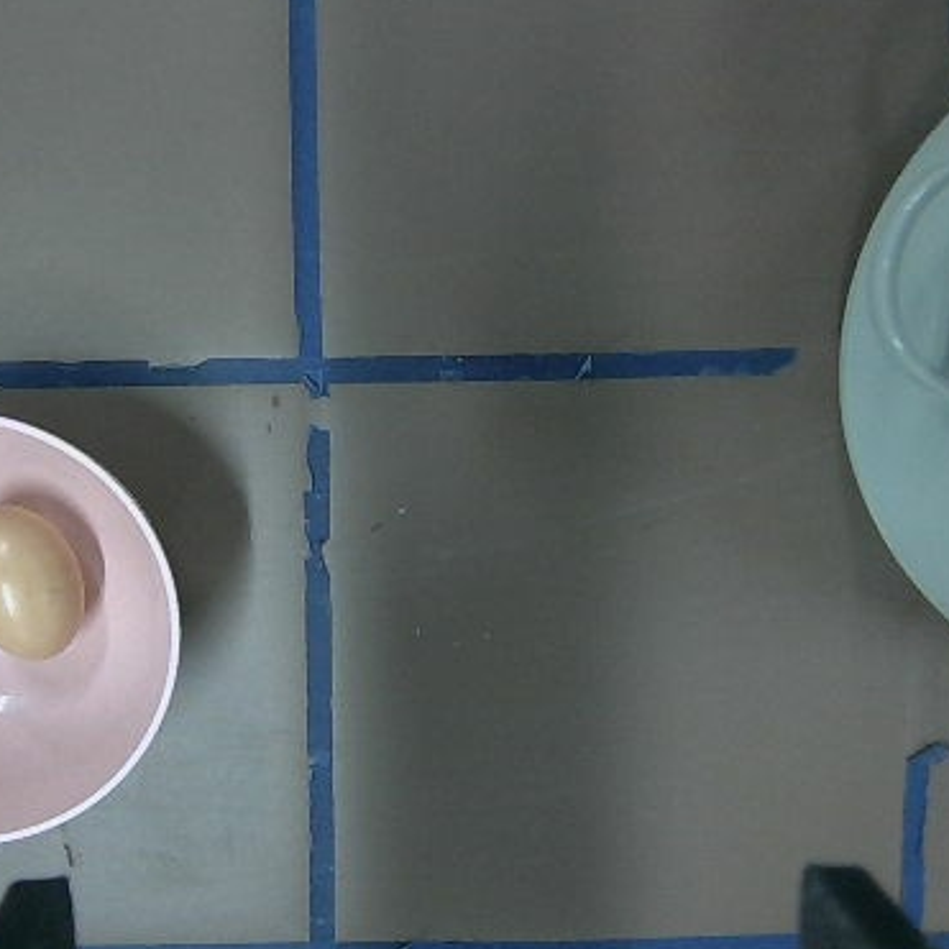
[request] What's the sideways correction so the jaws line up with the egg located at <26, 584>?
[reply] Maybe 12.4 cm left.
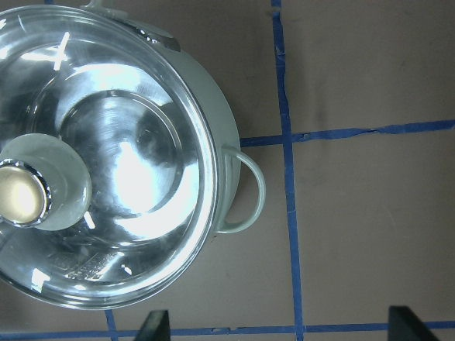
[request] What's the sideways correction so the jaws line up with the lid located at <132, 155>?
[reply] Maybe 12.6 cm left.
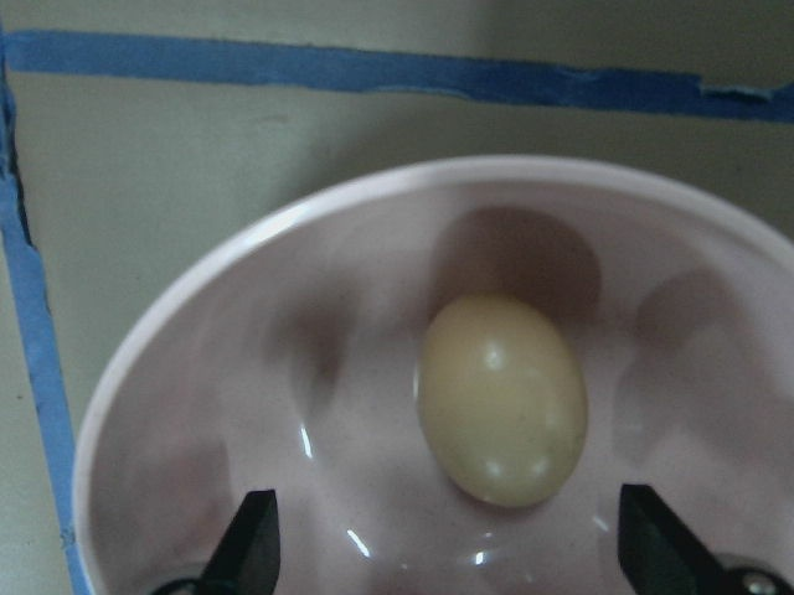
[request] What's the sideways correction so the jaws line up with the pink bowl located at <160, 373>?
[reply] Maybe 6.6 cm left.
